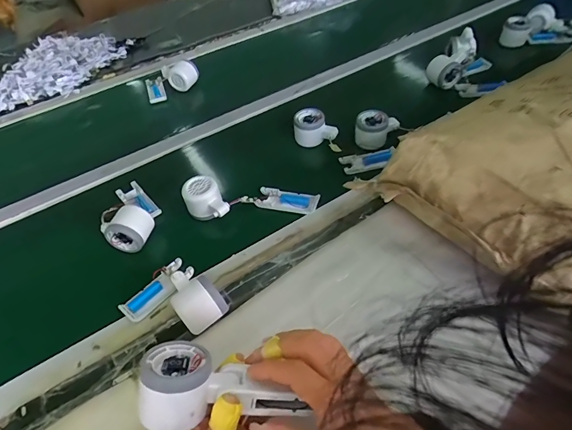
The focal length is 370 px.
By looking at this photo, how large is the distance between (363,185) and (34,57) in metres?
0.903

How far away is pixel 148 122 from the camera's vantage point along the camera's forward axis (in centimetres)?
91.4

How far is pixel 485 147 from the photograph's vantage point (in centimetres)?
44.0

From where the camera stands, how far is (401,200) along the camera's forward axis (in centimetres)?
54.7

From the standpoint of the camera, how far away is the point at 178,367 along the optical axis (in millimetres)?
311

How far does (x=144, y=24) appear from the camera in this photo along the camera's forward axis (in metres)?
1.286

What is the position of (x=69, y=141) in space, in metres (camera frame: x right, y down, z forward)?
(-0.537, -0.183, 0.929)

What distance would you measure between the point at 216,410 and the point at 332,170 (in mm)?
491

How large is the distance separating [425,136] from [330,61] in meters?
1.105

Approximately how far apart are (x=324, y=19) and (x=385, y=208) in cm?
95.3

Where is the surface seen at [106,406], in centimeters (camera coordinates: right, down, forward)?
(-20.3, 21.7, 42.3)

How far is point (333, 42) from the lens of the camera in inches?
54.53

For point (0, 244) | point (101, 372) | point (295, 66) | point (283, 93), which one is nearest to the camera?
point (101, 372)

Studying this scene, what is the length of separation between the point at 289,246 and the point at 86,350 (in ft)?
0.986

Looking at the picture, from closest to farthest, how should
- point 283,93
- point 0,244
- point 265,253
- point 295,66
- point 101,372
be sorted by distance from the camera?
1. point 101,372
2. point 265,253
3. point 0,244
4. point 283,93
5. point 295,66

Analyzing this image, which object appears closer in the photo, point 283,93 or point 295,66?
point 283,93

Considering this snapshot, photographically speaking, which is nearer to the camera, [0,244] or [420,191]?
[420,191]

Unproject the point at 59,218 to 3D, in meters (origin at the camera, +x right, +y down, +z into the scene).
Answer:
(-0.450, 0.007, 0.742)

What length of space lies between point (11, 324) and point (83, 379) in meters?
0.353

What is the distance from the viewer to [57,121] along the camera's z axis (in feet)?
2.957

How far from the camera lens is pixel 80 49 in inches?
39.29

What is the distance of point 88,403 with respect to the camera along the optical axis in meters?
0.435
